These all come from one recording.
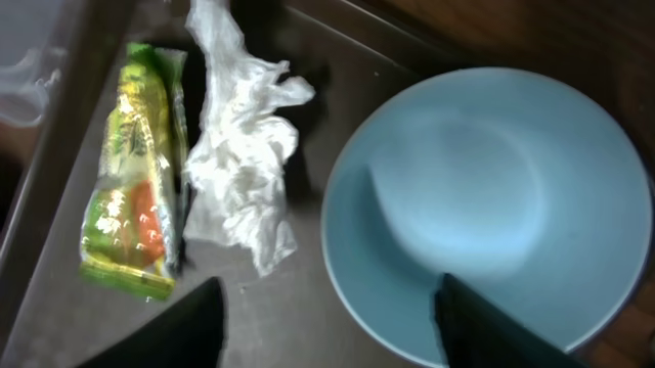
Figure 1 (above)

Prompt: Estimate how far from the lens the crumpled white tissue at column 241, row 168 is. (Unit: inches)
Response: ~6.3 in

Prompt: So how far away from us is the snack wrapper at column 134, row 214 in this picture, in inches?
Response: ~7.2 in

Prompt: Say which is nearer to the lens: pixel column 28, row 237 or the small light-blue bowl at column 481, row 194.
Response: The small light-blue bowl at column 481, row 194

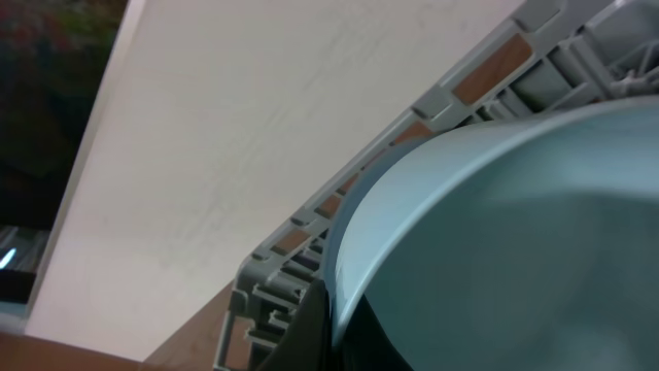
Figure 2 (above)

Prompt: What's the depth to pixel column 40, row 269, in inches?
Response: ~31.1 in

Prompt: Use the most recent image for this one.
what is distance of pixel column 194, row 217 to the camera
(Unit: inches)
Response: ~24.8 in

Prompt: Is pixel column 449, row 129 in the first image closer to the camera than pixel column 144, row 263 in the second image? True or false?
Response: True

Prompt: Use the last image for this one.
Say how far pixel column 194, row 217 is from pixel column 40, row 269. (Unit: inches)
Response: ~19.0 in

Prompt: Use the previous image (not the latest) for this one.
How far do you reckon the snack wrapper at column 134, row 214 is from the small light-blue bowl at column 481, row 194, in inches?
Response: ~7.3 in

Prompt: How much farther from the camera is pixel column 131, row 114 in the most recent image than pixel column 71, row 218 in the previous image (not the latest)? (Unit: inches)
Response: 11.5 in

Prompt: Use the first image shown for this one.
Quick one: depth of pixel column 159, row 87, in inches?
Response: ~6.3 in

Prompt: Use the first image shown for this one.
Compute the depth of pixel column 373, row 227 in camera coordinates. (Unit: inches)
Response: ~6.9 in

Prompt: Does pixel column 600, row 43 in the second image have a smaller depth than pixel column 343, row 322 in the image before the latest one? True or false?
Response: False

